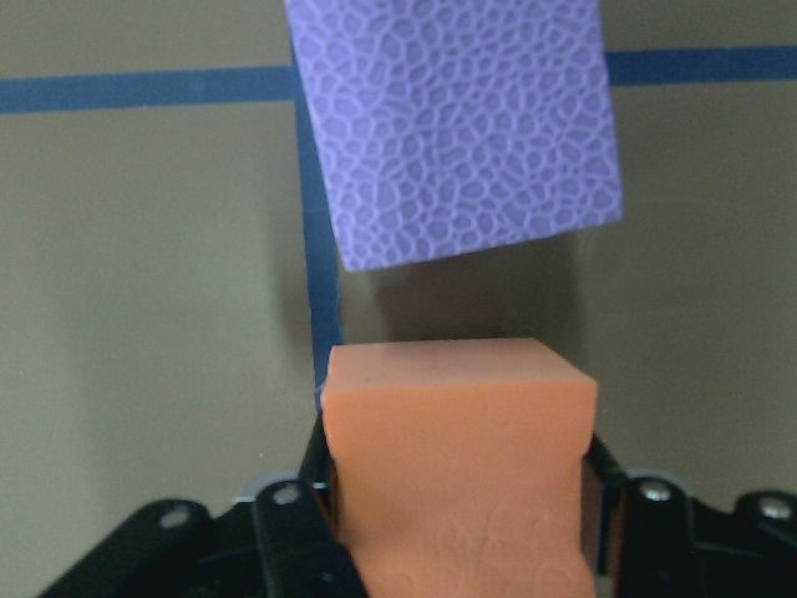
> Which is closer to the gripper's fingertips, the orange block at pixel 461,424 or the purple block at pixel 456,123?
Between the purple block at pixel 456,123 and the orange block at pixel 461,424, the end-of-arm tool is nearest to the orange block.
